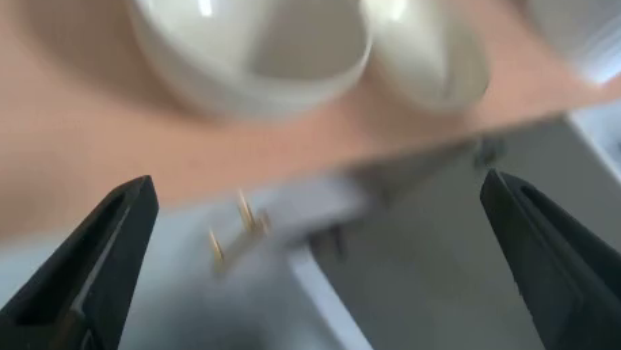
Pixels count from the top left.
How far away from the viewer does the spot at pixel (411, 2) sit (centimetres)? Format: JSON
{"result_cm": 42}

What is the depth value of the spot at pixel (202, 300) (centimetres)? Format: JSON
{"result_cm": 98}

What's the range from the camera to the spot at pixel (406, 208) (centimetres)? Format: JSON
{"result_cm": 65}

